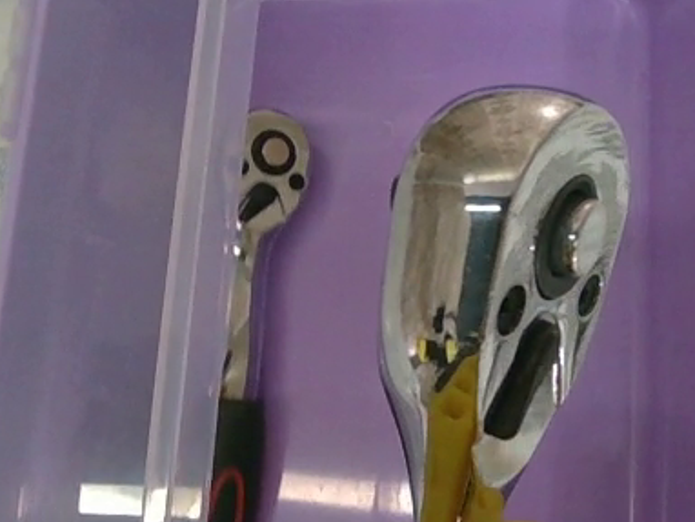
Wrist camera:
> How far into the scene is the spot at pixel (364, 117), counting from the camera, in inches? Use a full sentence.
Along the camera's viewing axis, the spot at pixel (364, 117) is 8.8 inches out.
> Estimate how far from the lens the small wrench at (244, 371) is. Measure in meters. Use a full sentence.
The small wrench at (244, 371) lies at roughly 0.208 meters from the camera.
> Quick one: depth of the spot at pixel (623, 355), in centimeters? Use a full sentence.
Measured from the camera, the spot at pixel (623, 355) is 19.0 centimeters away.
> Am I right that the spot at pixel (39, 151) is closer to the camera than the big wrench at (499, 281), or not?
no
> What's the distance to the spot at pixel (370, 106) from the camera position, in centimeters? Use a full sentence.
The spot at pixel (370, 106) appears at a camera distance of 22.4 centimeters.
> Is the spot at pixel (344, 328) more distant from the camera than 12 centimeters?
yes
